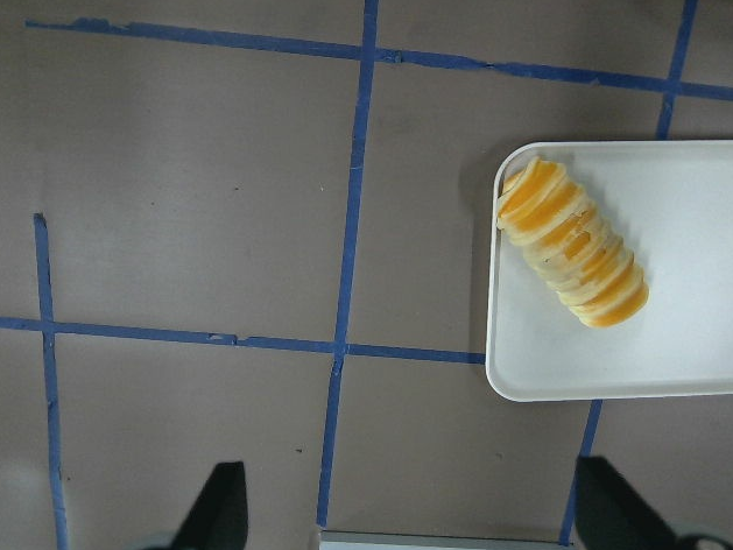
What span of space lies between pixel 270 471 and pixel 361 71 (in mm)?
354

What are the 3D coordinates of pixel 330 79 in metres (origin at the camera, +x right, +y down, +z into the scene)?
(-0.027, -0.147, 0.407)

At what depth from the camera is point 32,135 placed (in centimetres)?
41.0

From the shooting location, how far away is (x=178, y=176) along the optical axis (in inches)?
16.63

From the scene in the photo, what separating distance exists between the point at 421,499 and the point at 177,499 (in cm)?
22.6

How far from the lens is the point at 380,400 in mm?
481

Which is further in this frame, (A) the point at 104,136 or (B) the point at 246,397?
(B) the point at 246,397

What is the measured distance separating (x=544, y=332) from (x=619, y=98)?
19.7cm

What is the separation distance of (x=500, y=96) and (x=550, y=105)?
4.0cm

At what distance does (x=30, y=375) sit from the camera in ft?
1.52

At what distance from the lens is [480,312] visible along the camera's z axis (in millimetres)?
462

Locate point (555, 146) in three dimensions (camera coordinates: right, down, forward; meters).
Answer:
(0.147, -0.100, 0.422)

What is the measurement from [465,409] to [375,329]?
4.43 inches

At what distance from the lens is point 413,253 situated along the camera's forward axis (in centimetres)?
44.6

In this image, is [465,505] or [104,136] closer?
[104,136]

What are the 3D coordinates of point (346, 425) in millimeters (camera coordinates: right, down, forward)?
(-18, 135, 486)

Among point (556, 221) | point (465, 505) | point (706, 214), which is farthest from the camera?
point (465, 505)

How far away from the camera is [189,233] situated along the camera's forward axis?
435 millimetres

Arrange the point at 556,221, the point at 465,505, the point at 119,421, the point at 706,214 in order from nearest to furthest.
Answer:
the point at 556,221 < the point at 706,214 < the point at 119,421 < the point at 465,505

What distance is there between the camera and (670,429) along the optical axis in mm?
499

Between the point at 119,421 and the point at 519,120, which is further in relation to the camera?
the point at 119,421

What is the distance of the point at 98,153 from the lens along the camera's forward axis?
1.364ft

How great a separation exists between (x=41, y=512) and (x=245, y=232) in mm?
332
